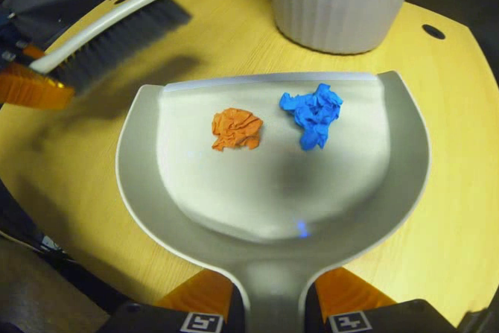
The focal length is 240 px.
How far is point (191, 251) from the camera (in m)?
0.119
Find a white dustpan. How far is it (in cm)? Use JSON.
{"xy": [271, 175], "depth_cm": 17.1}
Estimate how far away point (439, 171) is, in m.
0.188
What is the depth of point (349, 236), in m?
0.129
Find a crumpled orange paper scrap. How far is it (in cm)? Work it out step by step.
Location: (235, 128)
Endpoints: (211, 130), (261, 128)
Apparent size = √((261 − 211)² + (130 − 128)²) = 50 px
Physical size ≈ 4.0 cm
Depth = focal length × physical size / apparent size = 240 × 4.0 / 50 = 19.2 cm
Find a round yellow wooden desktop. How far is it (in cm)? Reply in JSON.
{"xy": [465, 175], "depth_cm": 18.4}
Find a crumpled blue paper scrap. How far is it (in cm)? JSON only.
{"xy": [313, 113], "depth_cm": 17.4}
